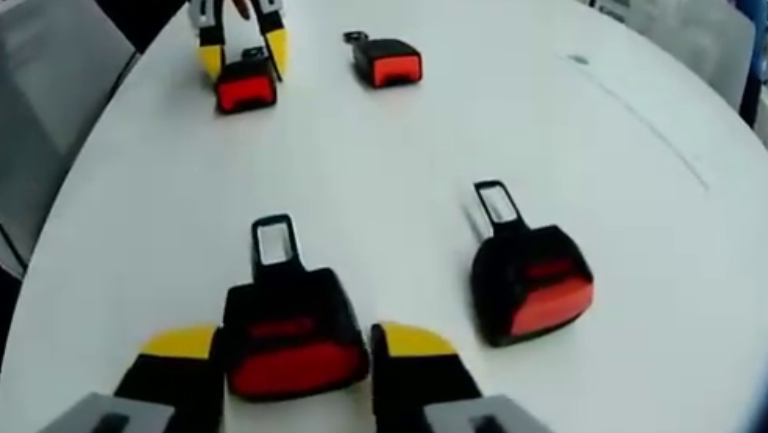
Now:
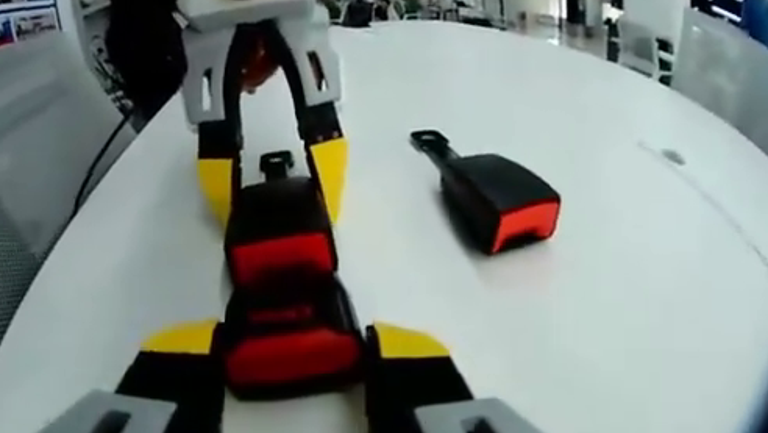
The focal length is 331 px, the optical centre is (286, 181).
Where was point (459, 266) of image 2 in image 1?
[355, 95]
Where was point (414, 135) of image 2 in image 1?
[346, 34]
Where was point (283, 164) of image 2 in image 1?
[257, 53]
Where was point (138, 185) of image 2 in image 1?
[151, 81]
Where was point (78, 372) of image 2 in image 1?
[127, 170]
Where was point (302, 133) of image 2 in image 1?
[260, 28]
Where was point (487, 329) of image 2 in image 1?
[366, 120]
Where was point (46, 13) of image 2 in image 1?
out of view
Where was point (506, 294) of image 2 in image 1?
[383, 107]
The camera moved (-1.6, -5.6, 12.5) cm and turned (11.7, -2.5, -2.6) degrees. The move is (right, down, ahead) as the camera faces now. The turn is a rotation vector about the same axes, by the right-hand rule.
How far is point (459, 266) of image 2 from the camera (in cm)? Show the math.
Same point in image 1: (355, 95)
Lens distortion: too large to triangulate
Depth ≈ 14.4 cm
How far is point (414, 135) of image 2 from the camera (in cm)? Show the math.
Same point in image 1: (346, 34)
Lens distortion: too large to triangulate
Depth ≈ 26.6 cm
